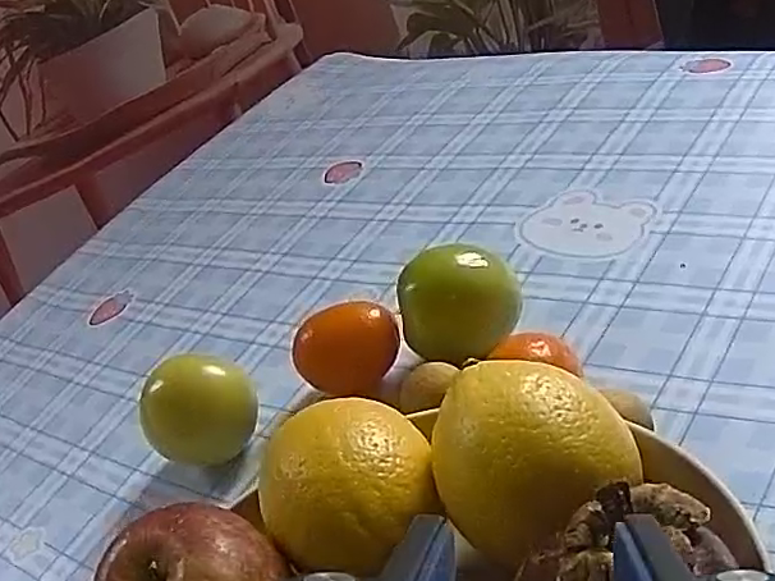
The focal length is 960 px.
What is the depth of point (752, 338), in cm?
34.9
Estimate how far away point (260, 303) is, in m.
0.473
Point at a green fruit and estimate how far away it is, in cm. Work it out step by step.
Pixel: (462, 297)
Edges: (399, 303), (521, 303)
Size in pixels = 521 − 399 = 122 px
Physical size ≈ 4.7 cm
Depth = focal length × physical size ÷ size in pixels = 960 × 4.7 ÷ 122 = 37.0 cm
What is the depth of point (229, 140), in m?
0.689
